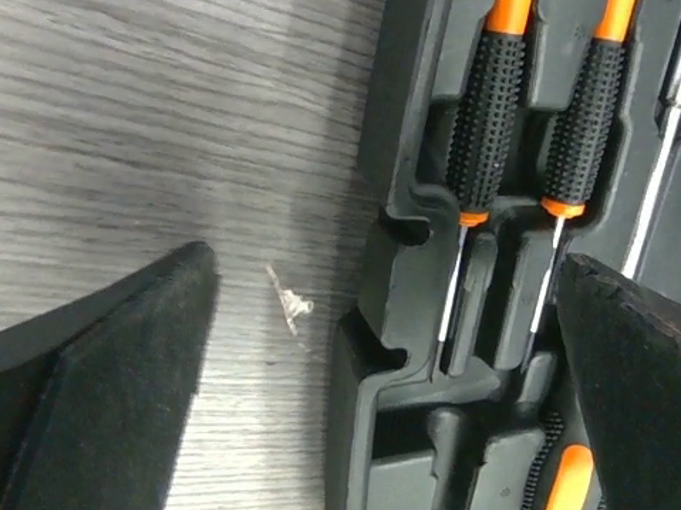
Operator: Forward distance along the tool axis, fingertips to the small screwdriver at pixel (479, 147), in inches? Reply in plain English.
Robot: The approach depth from the fingertips to the small screwdriver at pixel (479, 147) is about 0.7 inches.
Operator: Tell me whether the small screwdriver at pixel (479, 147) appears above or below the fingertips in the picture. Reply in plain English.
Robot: The small screwdriver at pixel (479, 147) appears above the fingertips in the picture.
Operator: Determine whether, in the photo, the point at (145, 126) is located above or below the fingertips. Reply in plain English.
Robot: The point at (145, 126) appears above the fingertips in the photo.
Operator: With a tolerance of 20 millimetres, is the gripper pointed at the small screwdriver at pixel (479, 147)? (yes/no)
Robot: no
